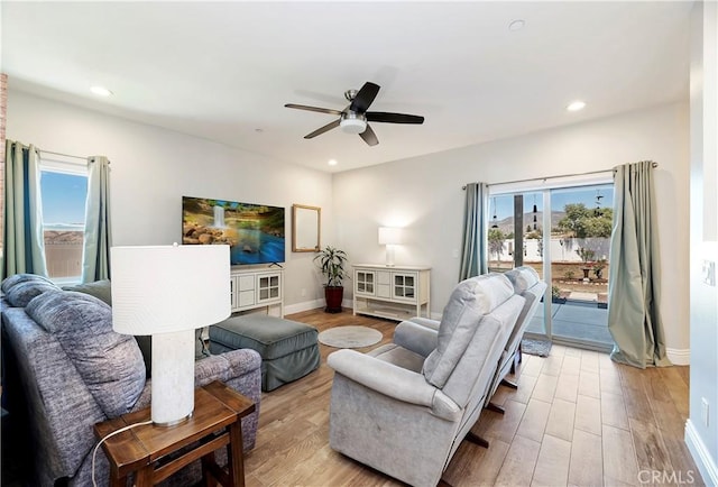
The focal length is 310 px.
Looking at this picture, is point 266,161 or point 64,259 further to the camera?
point 266,161

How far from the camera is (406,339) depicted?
237cm

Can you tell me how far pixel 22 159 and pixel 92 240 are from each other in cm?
89

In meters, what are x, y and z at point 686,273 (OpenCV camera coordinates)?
(3.34, 0.30, 3.15)

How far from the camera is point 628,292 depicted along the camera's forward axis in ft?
10.9

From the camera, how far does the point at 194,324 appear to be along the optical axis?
1.19 m

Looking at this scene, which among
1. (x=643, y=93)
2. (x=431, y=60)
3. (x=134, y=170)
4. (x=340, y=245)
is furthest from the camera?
(x=340, y=245)

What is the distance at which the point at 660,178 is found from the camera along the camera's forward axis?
325cm

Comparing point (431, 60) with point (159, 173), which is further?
point (159, 173)

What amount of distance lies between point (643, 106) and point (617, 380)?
2809mm

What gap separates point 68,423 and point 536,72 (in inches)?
145

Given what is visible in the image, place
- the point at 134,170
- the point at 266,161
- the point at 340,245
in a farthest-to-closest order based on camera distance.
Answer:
the point at 340,245, the point at 266,161, the point at 134,170

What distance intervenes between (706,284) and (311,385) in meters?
2.77

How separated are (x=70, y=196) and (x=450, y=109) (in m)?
4.19

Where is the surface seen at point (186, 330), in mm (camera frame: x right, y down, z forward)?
(-677, 342, 1213)

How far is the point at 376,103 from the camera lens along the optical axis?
3.18 metres

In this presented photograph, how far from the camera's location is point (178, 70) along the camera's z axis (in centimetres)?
255

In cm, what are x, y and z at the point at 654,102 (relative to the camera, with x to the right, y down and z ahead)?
(303, -144, 317)

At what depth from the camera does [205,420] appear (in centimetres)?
128

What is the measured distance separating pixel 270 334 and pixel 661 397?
3.29m

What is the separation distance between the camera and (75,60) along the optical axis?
95.0 inches

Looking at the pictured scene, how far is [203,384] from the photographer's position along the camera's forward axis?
1.59 m

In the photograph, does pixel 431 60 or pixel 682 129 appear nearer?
pixel 431 60
